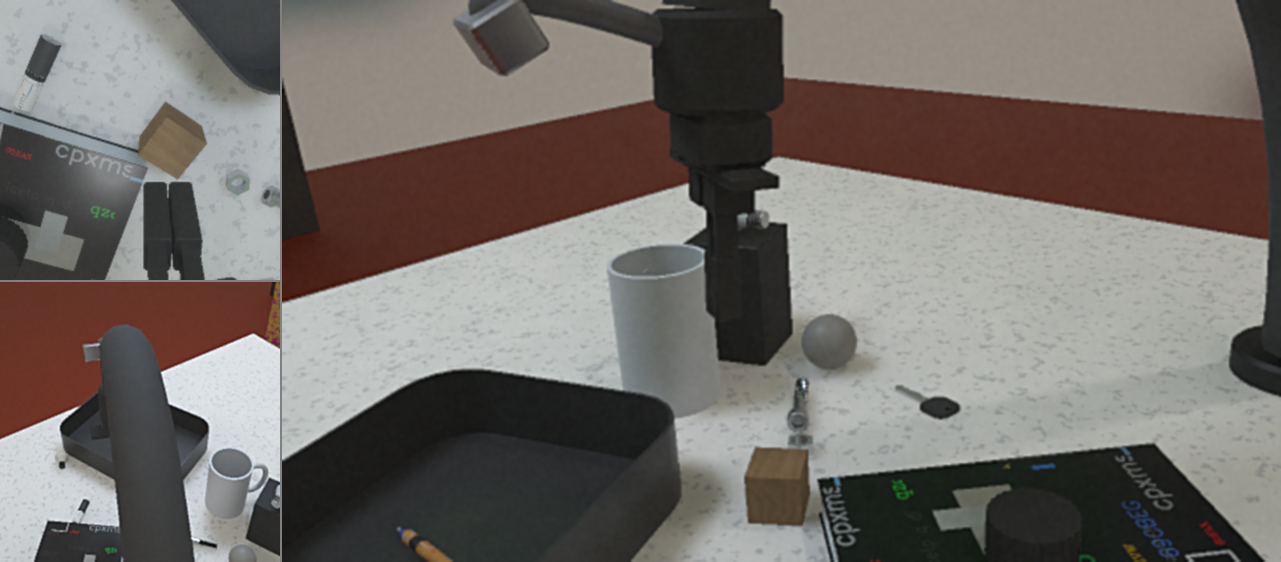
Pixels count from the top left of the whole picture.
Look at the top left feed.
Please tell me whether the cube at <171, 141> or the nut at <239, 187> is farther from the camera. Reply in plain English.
Seen from the camera, of the cube at <171, 141> and the nut at <239, 187> the further one is the nut.
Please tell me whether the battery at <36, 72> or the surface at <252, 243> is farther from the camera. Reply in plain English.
Seen from the camera, of the battery at <36, 72> and the surface at <252, 243> the further one is the surface at <252, 243>.
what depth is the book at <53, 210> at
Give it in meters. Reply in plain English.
Looking through the camera, the book at <53, 210> is about 0.294m away.
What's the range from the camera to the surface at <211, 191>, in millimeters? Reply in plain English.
The camera is separated from the surface at <211, 191> by 312mm.
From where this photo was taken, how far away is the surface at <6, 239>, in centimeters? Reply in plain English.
Measured from the camera, the surface at <6, 239> is 28.1cm away.
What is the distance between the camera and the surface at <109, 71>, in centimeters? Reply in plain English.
From the lens, the surface at <109, 71> is about 27.7cm away.
